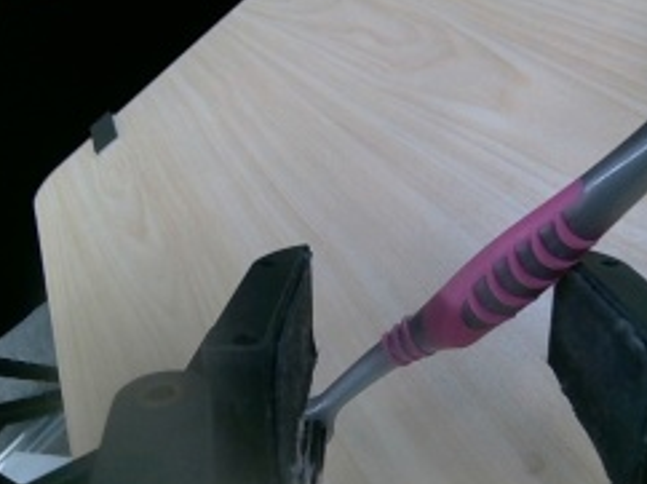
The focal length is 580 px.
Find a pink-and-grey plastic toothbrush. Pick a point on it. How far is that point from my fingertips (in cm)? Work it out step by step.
Where the fingertips would meet: at (427, 290), depth ≈ 11.2 cm
Pink-and-grey plastic toothbrush: at (530, 255), depth ≈ 9.1 cm
Ahead = object depth - fingertip depth = 9.1 - 11.2 = -2.1 cm
Right of the fingertips ≈ 1.5 cm
Down from the fingertips ≈ -0.7 cm
Total distance = √(ahead² + right² + down²) = √((-2.1)² + 1.5² + (-0.7)²) = 2.7 cm
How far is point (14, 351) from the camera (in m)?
1.397
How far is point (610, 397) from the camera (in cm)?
7.9
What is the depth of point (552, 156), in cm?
21.8
